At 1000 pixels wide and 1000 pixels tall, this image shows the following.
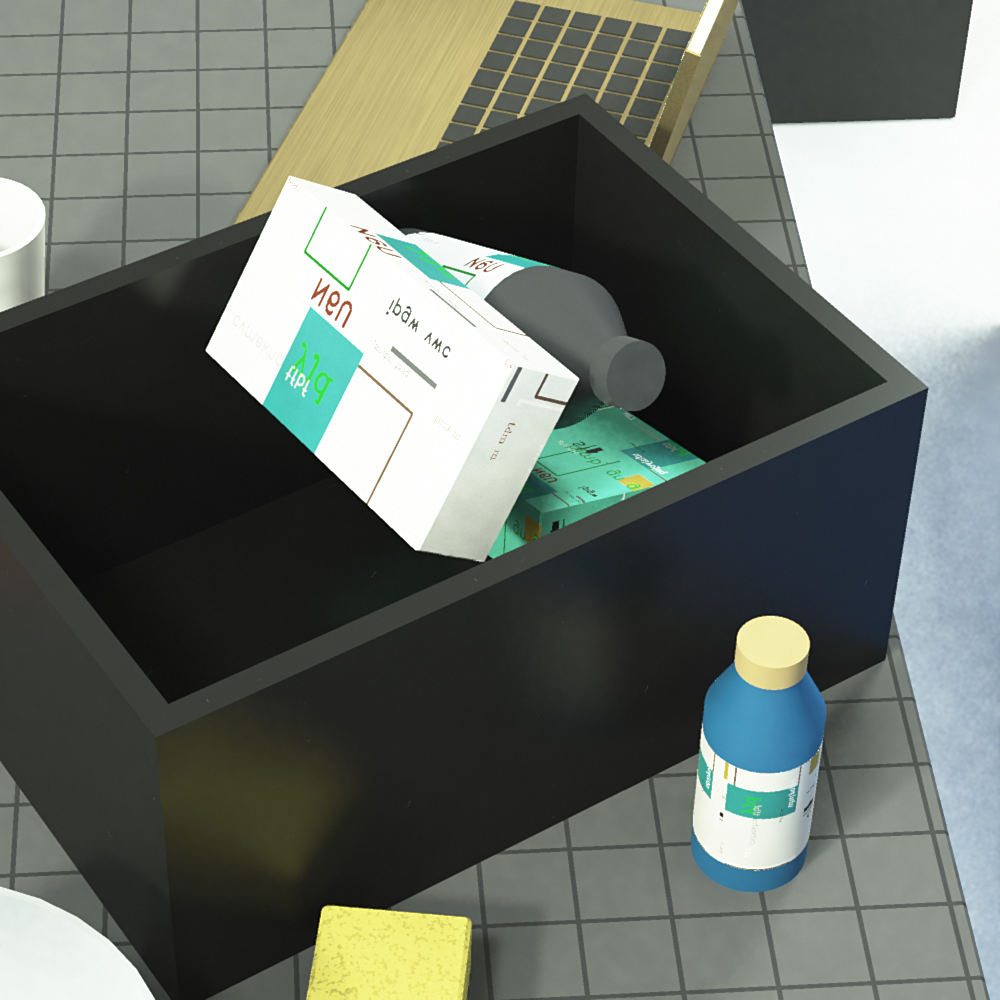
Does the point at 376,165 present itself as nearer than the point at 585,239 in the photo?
No

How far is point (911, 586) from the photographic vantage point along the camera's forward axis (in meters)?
2.279

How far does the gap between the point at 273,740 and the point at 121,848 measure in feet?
0.328

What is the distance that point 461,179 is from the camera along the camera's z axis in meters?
1.382

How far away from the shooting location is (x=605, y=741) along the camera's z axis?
1.278m

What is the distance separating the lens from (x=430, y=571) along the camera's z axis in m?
1.408

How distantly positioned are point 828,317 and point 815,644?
0.152 metres

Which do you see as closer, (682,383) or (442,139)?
(682,383)

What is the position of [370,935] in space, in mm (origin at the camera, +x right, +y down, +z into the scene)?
(-53, 180, 1199)

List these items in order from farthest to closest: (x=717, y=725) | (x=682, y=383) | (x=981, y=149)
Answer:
1. (x=981, y=149)
2. (x=682, y=383)
3. (x=717, y=725)

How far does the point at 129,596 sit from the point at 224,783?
0.878ft

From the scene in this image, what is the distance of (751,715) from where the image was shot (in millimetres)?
1204

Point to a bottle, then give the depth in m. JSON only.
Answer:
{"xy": [759, 761], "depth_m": 1.211}

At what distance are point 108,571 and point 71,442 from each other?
3.53 inches

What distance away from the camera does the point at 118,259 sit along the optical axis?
5.201ft

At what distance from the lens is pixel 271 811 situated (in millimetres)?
1169

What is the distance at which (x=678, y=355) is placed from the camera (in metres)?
1.408

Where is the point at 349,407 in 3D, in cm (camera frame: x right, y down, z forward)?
(-6.5, -4.0, 124.8)
